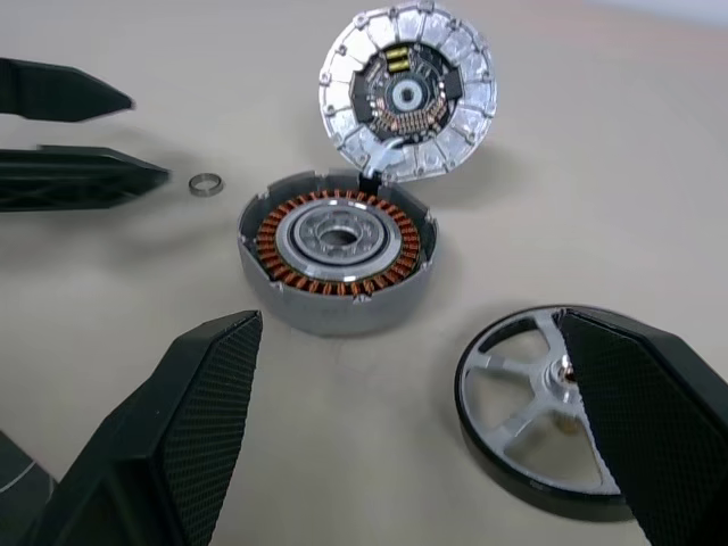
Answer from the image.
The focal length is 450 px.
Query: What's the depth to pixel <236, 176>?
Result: About 28.0 cm.
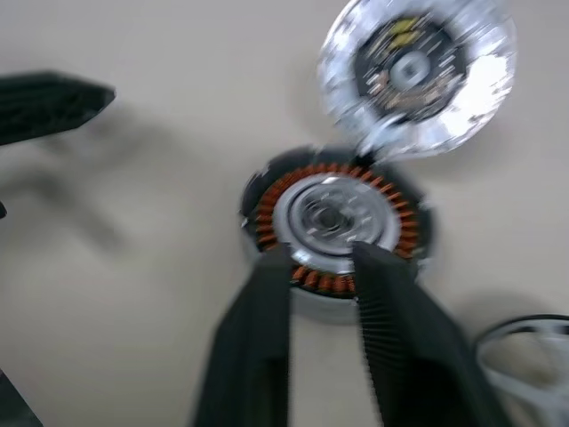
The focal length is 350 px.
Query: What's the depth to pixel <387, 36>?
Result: About 18.0 cm.
